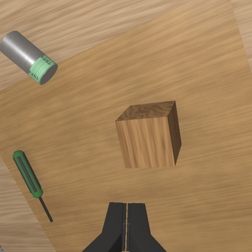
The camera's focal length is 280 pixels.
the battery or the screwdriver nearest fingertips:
the battery
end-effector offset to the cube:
1 in to the right, then 1 in up, then 3 in forward
